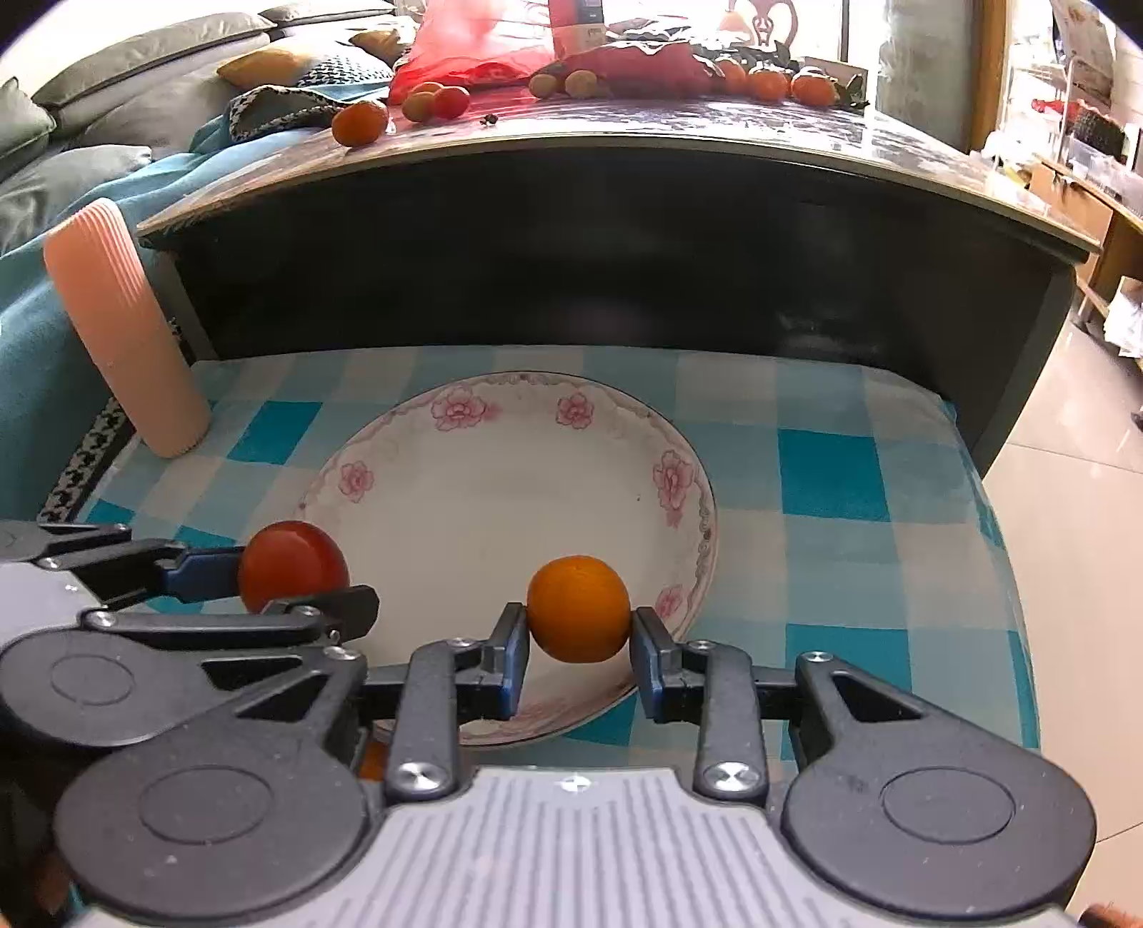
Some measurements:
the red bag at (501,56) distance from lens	19.9 inches
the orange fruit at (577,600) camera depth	5.2 inches
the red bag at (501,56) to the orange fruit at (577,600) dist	27.9 inches
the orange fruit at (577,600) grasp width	1.1 inches
